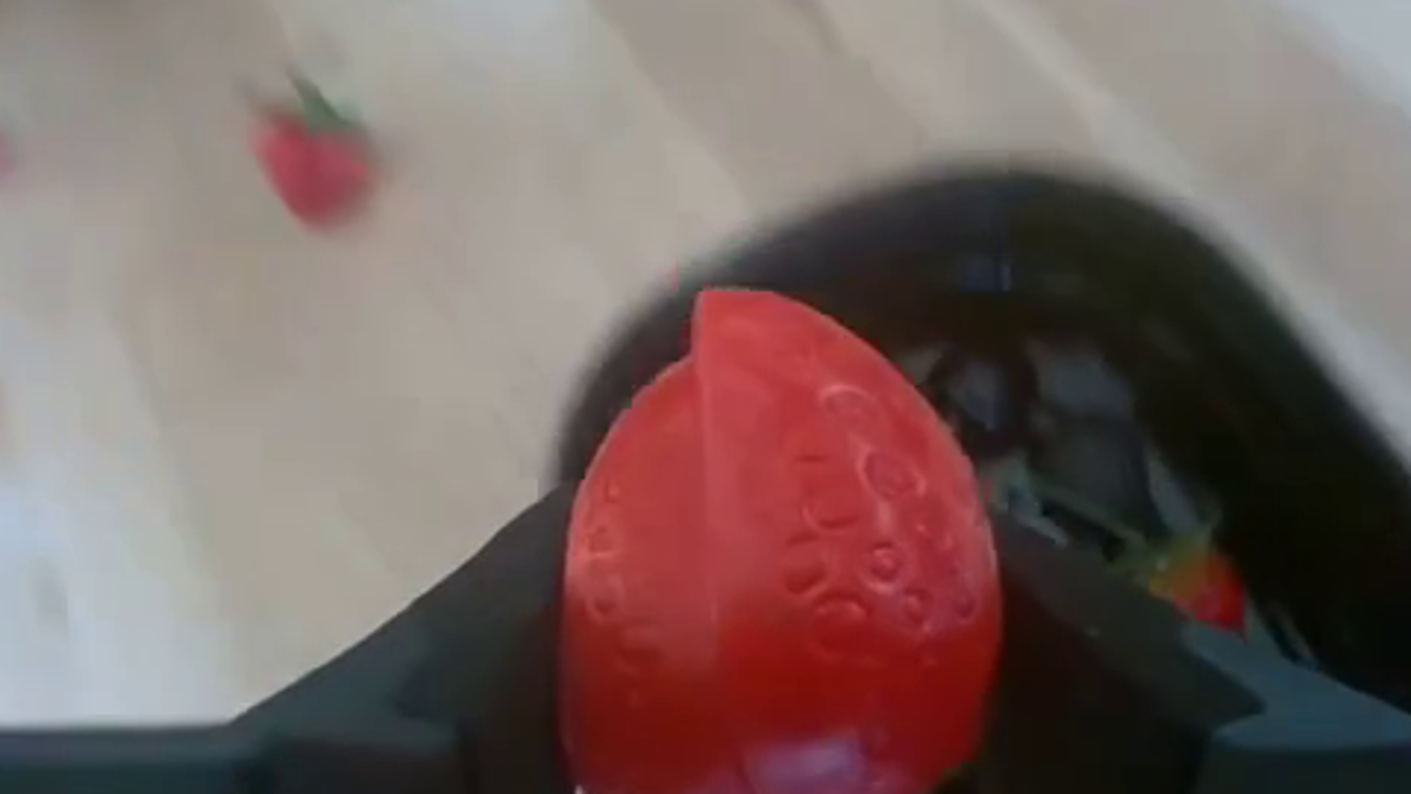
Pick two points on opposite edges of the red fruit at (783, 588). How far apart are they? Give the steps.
Actual size ≈ 3.7 cm
Edges: (565, 588), (995, 588)
Apparent size = 995 - 565 = 430 px
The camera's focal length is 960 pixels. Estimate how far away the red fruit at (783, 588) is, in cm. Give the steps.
Depth = focal length × actual size / apparent size = 960 × 3.7 / 430 = 8.3 cm
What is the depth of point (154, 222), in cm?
32.9
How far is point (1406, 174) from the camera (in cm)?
22.7
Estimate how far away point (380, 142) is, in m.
0.314
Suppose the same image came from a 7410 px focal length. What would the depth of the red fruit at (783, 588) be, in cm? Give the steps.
Depth = focal length × actual size / apparent size = 7410 × 3.7 / 430 = 63.8 cm
